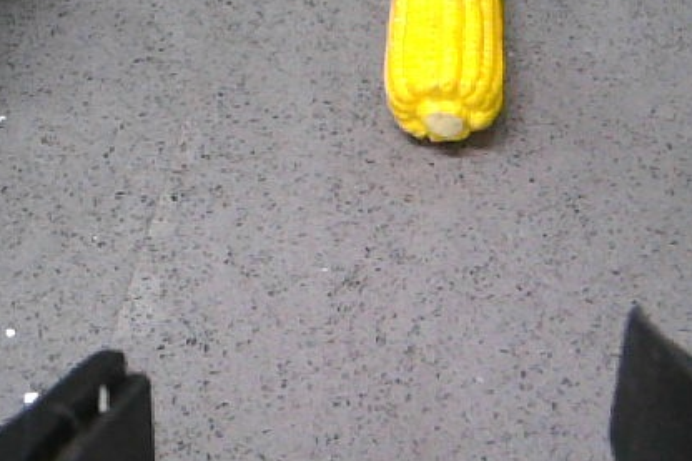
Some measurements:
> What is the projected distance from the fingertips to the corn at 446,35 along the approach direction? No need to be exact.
about 25 centimeters
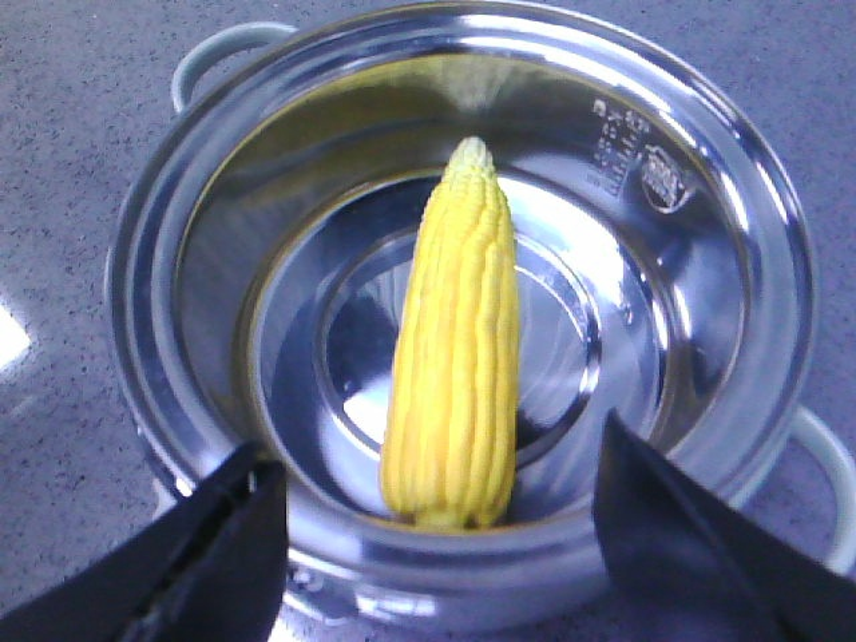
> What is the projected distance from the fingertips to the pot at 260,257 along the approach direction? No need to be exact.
about 18 centimeters
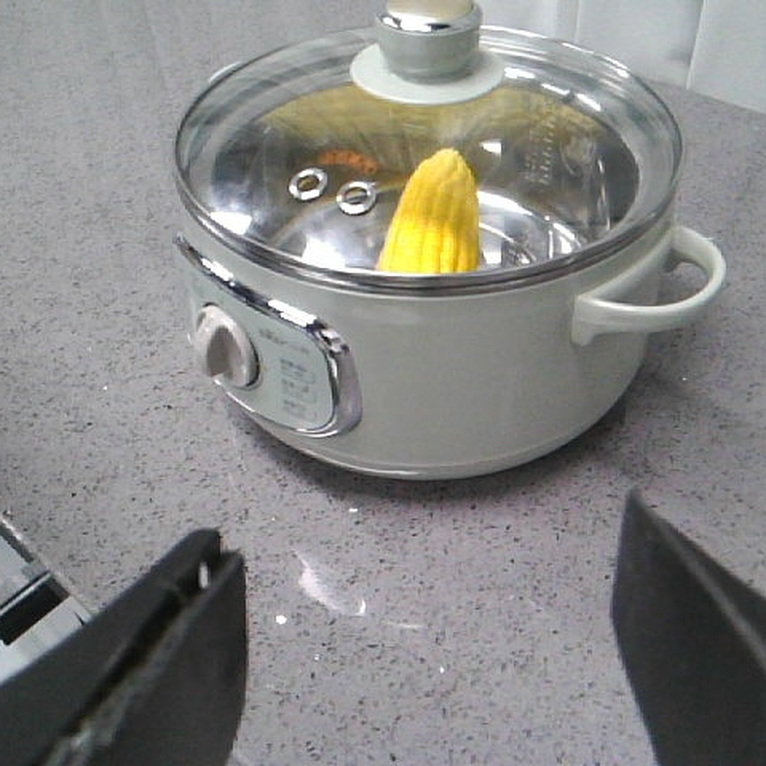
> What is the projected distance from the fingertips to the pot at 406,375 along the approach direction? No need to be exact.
about 20 centimeters
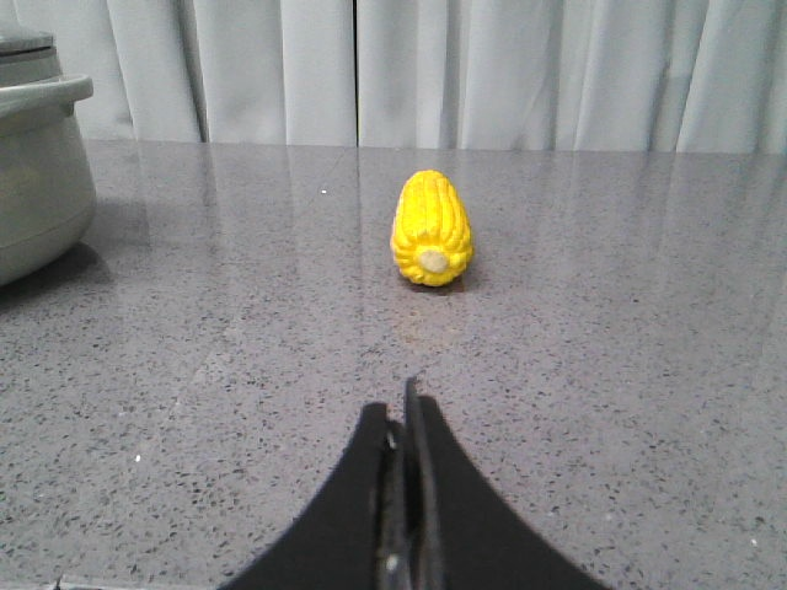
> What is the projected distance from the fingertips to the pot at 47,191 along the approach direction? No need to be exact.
about 26 centimeters
